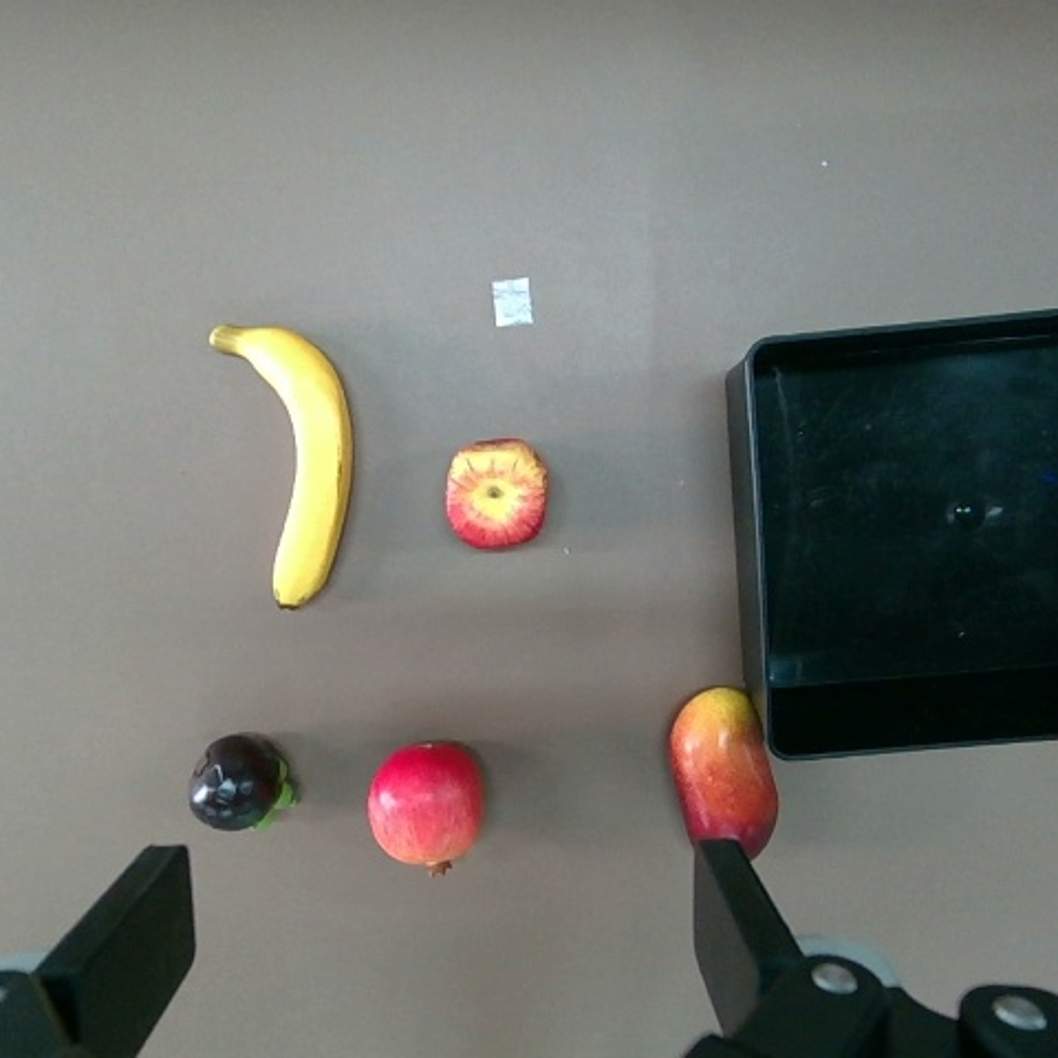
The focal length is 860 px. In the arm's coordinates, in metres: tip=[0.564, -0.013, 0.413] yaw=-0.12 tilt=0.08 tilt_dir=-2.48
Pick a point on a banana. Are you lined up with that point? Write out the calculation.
Banana: at (314, 461)
Spot straight below the gripper: (523, 540)
Gap right in the picture ≈ -0.131 m
Gap up in the picture ≈ 0.057 m
Picture right, in the arm's axes = (cos(yaw), sin(yaw)) = (cos(-0.12), sin(-0.12)) = (0.993, -0.120)
Picture up, in the arm's axes = (-sin(yaw), cos(yaw)) = (0.120, 0.993)
Move = gap right × picture right + gap up × picture up = -0.131 × (0.993, -0.120) + 0.057 × (0.120, 0.993) = (-0.123, 0.072) m
Goal = tip + move = (0.564, -0.013) + (-0.123, 0.072) = (0.441, 0.059) m
Length of the move = √((-0.123)² + 0.072²) = 0.143 m
Lined up (within 0.02 m)? 0.143 ≥ 0.02, so no
